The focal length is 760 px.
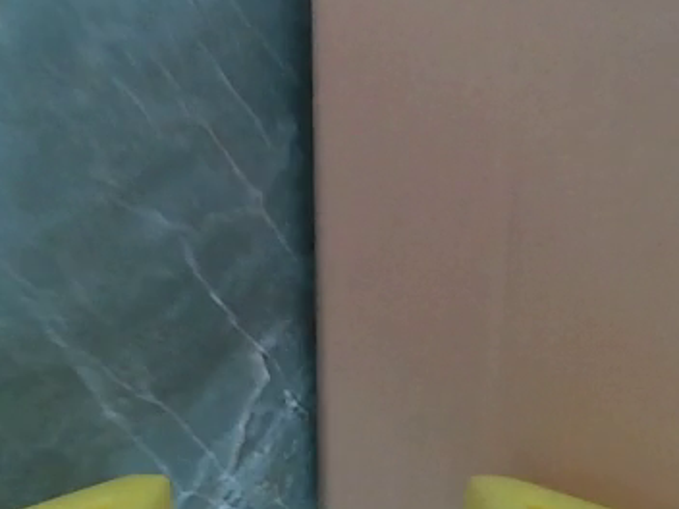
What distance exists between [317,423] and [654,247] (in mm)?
65

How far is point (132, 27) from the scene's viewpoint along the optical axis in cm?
9.7

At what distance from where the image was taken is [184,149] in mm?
104

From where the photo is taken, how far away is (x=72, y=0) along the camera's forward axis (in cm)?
9.1

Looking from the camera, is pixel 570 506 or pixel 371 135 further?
pixel 371 135

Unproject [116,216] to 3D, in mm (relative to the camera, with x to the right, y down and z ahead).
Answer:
(-29, -5, 98)

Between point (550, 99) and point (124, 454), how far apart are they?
0.071 m

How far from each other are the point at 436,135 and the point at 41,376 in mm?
58

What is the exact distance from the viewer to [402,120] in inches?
3.92

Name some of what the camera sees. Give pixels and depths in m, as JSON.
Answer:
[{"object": "paper box", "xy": [625, 189], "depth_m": 0.082}]

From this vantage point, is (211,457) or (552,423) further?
(211,457)

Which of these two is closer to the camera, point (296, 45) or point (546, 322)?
point (546, 322)

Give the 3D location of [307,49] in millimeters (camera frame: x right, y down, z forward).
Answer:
(-5, -32, 119)

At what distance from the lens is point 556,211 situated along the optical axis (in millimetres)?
88

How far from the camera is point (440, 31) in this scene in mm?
93

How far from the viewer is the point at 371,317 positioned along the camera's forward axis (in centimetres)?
10.9

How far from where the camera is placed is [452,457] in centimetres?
10.1

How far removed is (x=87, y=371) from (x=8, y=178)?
2.7 cm
